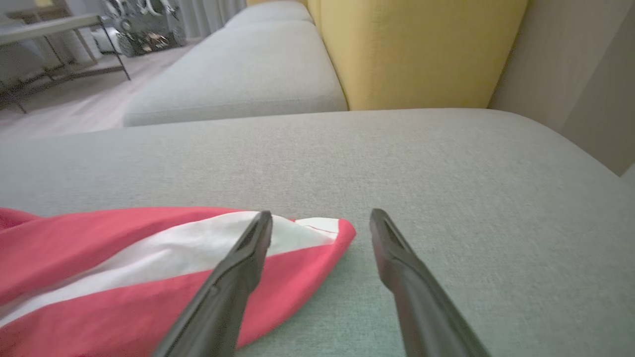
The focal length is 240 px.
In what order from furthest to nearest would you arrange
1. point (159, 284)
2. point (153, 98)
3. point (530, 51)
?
point (153, 98) → point (530, 51) → point (159, 284)

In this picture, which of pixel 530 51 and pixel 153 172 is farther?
pixel 530 51

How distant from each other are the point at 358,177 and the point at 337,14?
68.9 cm

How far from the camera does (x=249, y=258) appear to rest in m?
0.083

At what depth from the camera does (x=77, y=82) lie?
2.020m

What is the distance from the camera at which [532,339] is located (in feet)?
0.501

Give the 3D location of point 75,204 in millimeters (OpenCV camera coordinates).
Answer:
(-265, 6, 258)

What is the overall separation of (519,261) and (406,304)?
0.181 meters

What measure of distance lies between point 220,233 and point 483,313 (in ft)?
0.613

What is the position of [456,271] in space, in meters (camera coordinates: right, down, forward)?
(0.107, 0.057, 0.186)

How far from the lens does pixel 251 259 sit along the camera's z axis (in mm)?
83

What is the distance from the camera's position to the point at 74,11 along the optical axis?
99.35 inches

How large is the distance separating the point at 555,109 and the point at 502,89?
5.07 inches

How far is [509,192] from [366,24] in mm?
407

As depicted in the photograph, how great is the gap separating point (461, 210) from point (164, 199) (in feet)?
0.973

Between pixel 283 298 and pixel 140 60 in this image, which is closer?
pixel 283 298

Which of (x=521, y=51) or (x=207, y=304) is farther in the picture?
(x=521, y=51)

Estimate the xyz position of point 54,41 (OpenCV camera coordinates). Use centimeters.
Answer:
(-244.0, -145.5, 209.2)

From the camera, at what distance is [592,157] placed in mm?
316

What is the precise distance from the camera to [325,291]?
0.591ft

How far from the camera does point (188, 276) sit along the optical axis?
0.146 m

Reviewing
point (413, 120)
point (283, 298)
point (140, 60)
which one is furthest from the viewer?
point (140, 60)

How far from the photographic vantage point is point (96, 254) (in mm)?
143
